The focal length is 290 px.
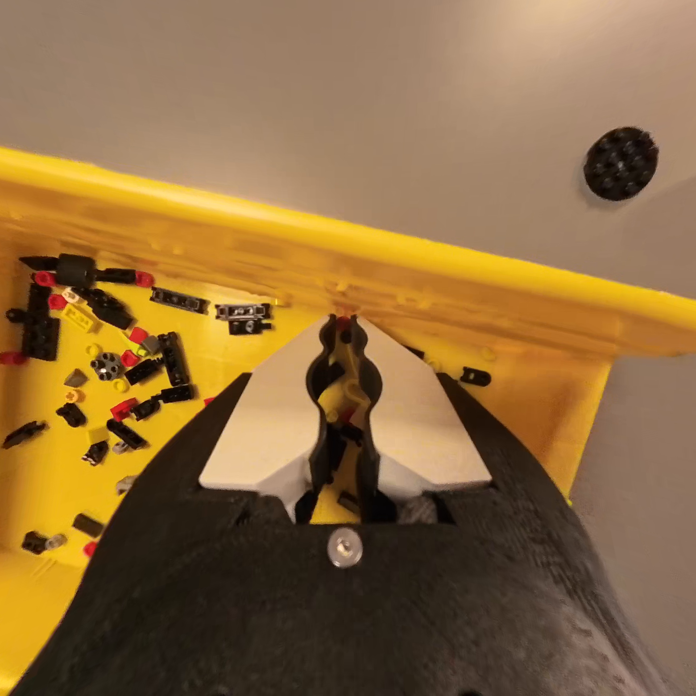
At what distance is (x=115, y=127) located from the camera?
151 millimetres

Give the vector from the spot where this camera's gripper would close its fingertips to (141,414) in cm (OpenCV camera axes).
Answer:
(-11.3, 5.1, 0.7)

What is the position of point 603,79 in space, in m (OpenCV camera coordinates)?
(0.122, -0.129, 0.140)

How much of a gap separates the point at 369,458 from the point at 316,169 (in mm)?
143

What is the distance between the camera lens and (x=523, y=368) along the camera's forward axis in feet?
0.45

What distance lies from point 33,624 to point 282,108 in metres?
0.29

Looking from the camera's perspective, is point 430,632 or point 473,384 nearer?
point 430,632

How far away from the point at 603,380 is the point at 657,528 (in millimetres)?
135

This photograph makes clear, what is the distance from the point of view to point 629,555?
0.17 m

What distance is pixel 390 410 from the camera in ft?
0.27

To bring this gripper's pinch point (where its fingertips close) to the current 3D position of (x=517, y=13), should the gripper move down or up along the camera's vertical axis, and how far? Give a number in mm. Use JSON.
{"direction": "up", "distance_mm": 143}

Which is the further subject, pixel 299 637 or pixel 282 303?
pixel 282 303

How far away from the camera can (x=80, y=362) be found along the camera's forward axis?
16.3 cm

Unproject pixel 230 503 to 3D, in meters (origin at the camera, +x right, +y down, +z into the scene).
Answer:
(-0.024, 0.032, 0.060)

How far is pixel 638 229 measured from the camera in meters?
0.15

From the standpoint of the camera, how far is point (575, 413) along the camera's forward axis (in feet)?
0.35

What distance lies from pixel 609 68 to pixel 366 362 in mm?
186

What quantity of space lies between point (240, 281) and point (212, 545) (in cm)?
9.7

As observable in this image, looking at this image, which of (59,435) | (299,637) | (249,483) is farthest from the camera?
(59,435)

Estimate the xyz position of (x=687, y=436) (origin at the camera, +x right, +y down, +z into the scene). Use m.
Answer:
(0.182, 0.048, 0.156)

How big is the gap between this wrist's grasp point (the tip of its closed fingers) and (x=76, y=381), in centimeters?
15.3

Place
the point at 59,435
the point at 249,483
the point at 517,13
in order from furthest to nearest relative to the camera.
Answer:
the point at 59,435, the point at 517,13, the point at 249,483

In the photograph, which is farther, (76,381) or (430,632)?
(76,381)

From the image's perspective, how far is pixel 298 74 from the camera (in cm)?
14.5

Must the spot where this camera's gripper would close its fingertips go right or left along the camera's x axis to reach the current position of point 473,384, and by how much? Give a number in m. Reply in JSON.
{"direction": "right", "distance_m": 0.065}

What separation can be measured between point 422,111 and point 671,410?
0.20 m

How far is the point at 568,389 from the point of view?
11.1 centimetres
